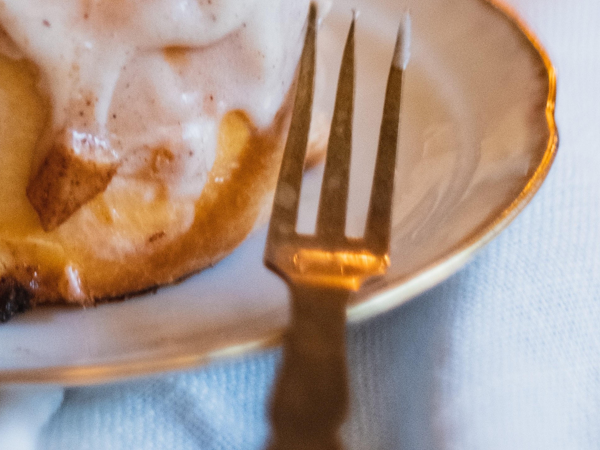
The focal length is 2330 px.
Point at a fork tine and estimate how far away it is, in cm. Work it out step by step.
Position in the image: (296, 132)
Edges: (271, 242), (314, 2)
Size in the image = √((314 − 271)² + (242 − 2)²) = 244 px
Actual size ≈ 2.9 cm
Distance = focal length × actual size ÷ size in the image = 2330 × 2.9 ÷ 244 = 27.7 cm
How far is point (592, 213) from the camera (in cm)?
29.4
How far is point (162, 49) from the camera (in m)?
0.267
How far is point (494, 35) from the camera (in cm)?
30.3
